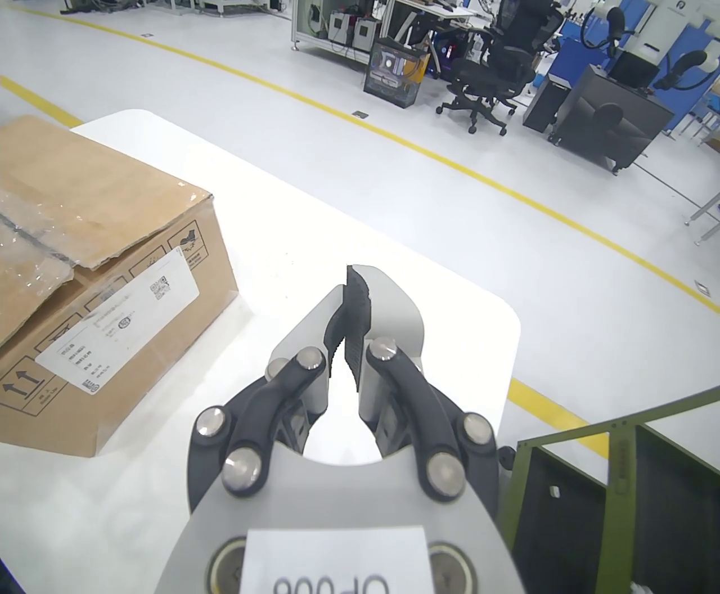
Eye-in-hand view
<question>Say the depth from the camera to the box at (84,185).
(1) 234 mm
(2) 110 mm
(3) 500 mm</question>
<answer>(1)</answer>
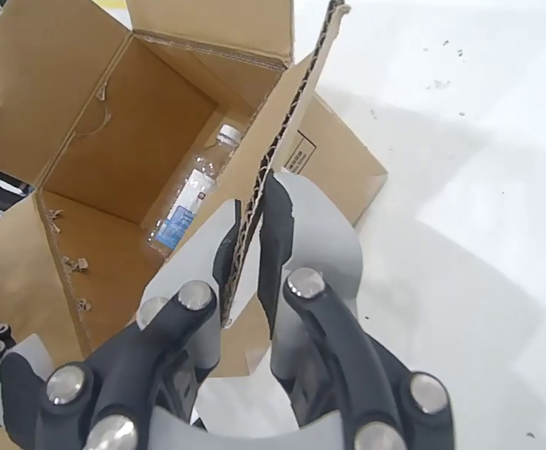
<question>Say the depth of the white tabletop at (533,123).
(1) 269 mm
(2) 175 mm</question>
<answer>(1)</answer>
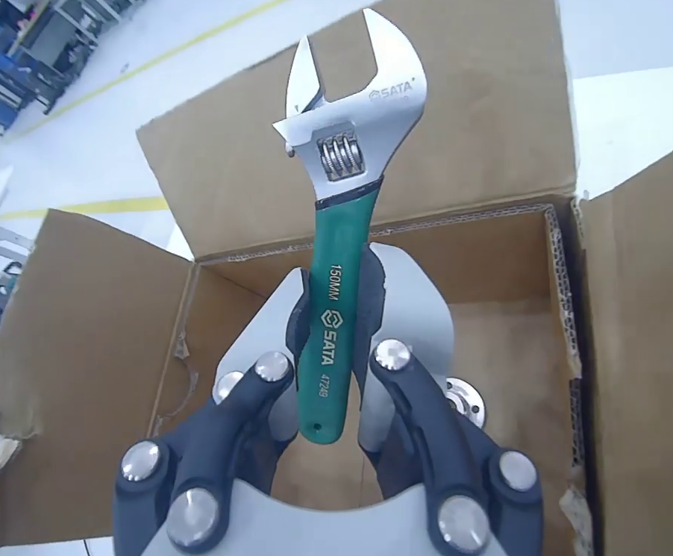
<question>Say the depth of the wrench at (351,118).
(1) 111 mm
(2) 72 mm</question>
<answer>(1)</answer>
